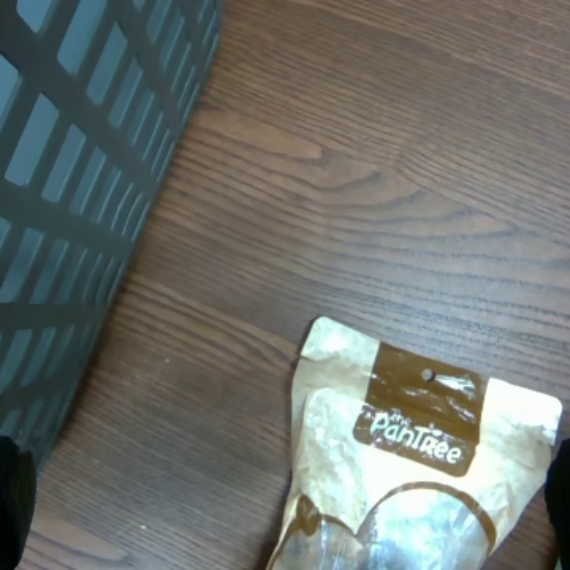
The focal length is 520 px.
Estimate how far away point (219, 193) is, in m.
0.335
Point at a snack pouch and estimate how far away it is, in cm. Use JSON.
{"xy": [423, 437], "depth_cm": 30.0}
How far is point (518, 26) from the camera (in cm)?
33.8
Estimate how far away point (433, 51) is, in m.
0.338
